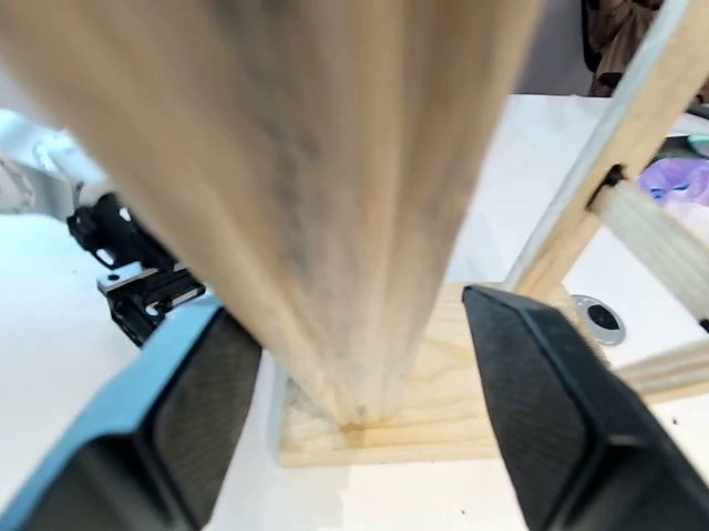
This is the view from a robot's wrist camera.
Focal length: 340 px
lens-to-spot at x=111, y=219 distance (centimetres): 22.5
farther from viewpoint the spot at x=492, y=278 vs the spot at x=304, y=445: spot at x=492, y=278
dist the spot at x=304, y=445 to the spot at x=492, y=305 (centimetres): 18.0
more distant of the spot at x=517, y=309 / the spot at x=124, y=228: spot at x=124, y=228
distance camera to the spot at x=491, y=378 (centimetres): 8.2
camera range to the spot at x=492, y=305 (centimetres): 8.2
